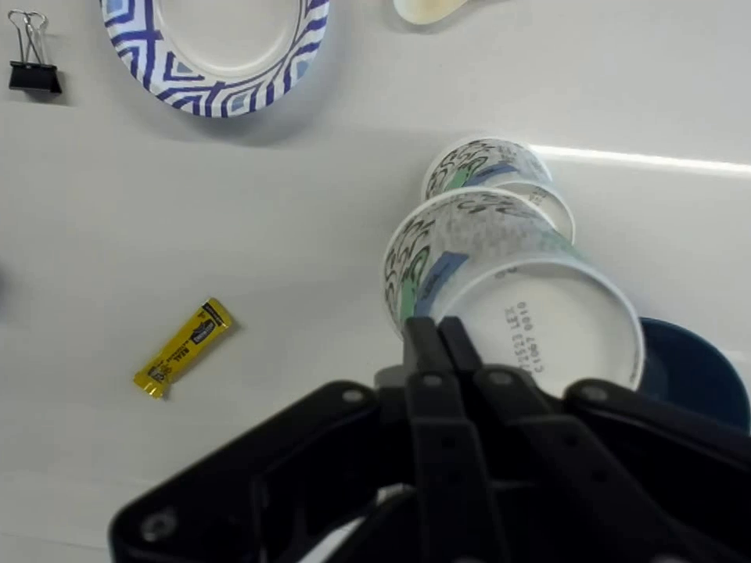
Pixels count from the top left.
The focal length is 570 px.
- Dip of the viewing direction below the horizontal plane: 72°
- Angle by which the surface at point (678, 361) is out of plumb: 19°
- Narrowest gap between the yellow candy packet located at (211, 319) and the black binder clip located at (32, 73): 19.0cm
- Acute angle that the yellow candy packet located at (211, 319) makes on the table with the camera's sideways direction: 45°
